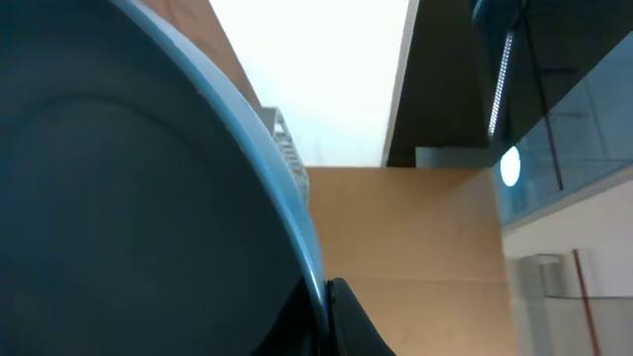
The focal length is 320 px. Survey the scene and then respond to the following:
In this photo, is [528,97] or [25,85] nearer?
[25,85]

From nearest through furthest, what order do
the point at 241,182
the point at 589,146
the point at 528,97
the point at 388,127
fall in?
the point at 241,182 < the point at 388,127 < the point at 589,146 < the point at 528,97

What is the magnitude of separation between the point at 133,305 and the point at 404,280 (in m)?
1.040

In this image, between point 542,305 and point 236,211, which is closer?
point 236,211

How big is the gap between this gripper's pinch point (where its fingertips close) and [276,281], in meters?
0.018

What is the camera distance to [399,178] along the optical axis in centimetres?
119.8

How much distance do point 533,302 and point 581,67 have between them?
2009mm

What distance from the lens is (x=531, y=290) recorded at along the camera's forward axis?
9.431ft

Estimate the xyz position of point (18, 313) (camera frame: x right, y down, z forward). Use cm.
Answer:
(-12.9, 5.8, 13.7)

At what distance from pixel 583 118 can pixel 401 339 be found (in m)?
2.089

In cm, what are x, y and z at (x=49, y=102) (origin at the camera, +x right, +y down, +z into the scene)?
(-9.5, -2.7, 11.2)

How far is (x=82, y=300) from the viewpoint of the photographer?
0.438 feet

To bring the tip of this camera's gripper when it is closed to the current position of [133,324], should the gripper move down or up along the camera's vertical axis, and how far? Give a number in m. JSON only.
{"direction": "down", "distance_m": 0.026}

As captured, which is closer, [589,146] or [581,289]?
[589,146]

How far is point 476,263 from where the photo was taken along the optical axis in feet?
3.499

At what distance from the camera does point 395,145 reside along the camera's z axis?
113.4 cm

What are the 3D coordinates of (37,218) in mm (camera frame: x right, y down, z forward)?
(-113, 16, 128)

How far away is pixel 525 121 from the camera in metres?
2.457

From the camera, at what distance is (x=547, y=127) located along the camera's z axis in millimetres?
2379

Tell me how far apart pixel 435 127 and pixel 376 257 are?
1.564 ft

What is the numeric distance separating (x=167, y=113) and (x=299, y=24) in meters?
0.578

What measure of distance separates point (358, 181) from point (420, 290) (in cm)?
43.1

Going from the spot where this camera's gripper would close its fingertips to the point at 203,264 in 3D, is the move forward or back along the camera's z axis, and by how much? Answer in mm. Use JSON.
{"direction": "forward", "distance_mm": 22}

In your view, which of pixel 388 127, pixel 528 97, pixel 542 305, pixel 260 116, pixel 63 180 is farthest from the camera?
pixel 542 305

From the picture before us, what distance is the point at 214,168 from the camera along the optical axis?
10.4cm

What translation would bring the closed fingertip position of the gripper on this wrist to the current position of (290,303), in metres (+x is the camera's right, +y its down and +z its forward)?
(-0.006, -0.005, -0.021)

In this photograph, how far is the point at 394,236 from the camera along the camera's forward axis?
1.120m
